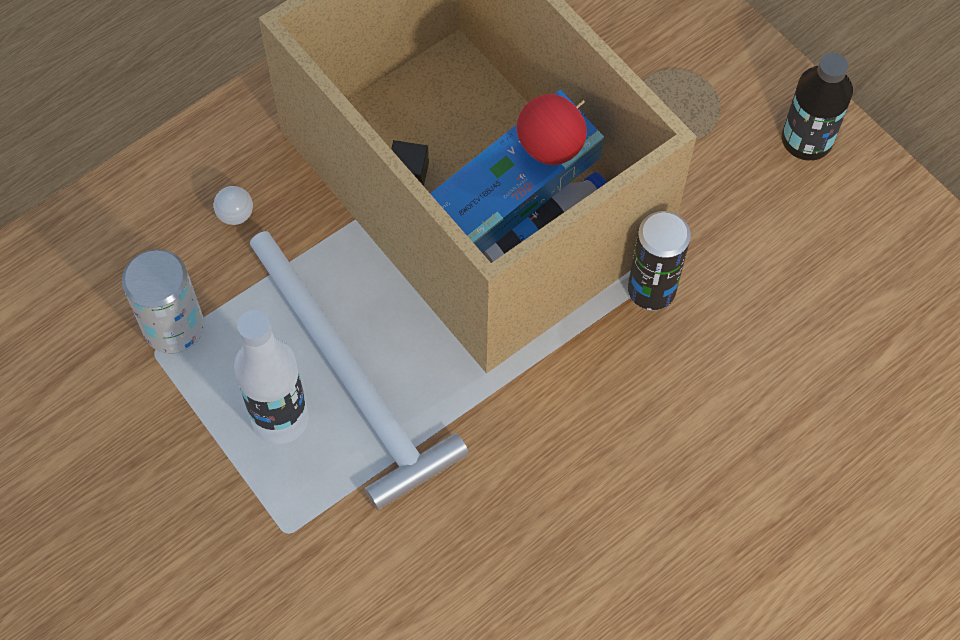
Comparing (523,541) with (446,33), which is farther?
(446,33)

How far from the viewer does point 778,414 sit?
171.3cm

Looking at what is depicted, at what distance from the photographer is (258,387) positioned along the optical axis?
156.4 cm

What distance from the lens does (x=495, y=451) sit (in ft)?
5.56

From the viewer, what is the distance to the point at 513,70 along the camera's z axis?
6.074 feet

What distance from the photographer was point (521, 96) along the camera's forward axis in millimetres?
1875

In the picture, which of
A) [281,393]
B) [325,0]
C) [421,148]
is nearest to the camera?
[281,393]

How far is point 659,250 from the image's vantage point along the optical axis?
1.64 metres

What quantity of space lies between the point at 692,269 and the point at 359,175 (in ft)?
1.26

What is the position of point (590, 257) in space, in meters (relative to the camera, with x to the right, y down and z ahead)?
(0.113, -0.064, 1.666)

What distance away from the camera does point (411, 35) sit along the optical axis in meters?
1.85

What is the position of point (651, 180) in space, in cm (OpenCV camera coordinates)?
(17.0, -13.8, 161.1)

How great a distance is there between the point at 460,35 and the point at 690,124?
290 millimetres

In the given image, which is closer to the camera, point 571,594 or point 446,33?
point 571,594

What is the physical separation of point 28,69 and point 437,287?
4.128 ft

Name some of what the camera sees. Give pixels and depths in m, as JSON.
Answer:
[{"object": "bottle", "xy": [818, 108], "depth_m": 1.751}, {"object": "hammer", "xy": [360, 387], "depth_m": 1.696}]

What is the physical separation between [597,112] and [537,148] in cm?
13.2

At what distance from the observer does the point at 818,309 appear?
1765 mm
